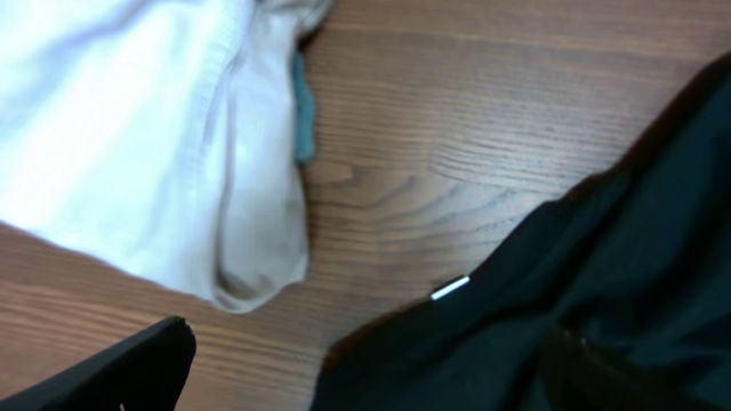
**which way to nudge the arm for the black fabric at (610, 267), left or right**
Right

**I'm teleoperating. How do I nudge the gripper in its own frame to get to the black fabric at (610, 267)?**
Right 13.9 cm, down 5.1 cm, forward 10.2 cm

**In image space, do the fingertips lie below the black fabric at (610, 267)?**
Yes

